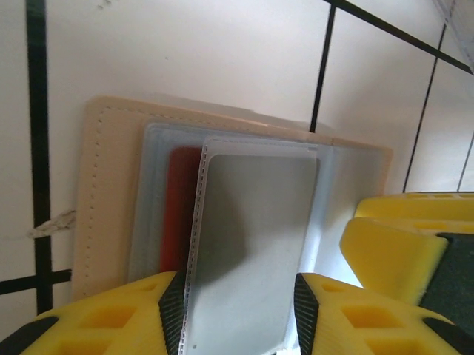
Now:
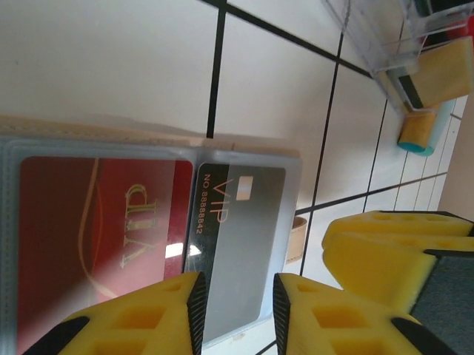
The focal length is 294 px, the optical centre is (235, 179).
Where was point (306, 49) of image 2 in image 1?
[407, 43]
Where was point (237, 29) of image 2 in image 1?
[345, 23]
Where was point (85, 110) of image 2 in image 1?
[213, 102]
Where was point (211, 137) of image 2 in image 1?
[313, 131]
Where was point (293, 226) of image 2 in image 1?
hidden
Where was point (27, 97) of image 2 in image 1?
[171, 90]
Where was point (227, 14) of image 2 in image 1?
[338, 8]
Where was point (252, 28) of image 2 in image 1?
[359, 22]
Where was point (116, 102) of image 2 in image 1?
[238, 95]
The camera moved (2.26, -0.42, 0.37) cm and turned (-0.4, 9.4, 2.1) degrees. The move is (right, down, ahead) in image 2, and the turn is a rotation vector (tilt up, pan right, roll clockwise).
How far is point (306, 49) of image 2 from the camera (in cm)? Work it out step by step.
Match in image 1: (407, 43)
Lens distortion: small
Without the rotation = (407, 43) rotated by (0.4, -9.4, -2.1) degrees = (343, 46)
Shift in x = 343 - 306 = 37 px
Pixels from centre = 343 - 235 = 108 px
Depth = (focal length × move right - pixels from centre × move ahead) / shift = (294 × 2.26 - 108 × 0.37) / 37 = (664.44 - 39.96) / 37 = 624.48 / 37 = 16.9 cm
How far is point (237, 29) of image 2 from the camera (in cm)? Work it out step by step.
Match in image 1: (345, 23)
Lens distortion: small
Without the rotation = (345, 23) rotated by (0.4, -9.4, -2.1) degrees = (288, 24)
Shift in x = 288 - 237 = 51 px
Pixels from centre = 288 - 235 = 53 px
Depth = (focal length × move right - pixels from centre × move ahead) / shift = (294 × 2.26 - 53 × 0.37) / 51 = (664.44 - 19.61) / 51 = 644.83 / 51 = 12.6 cm
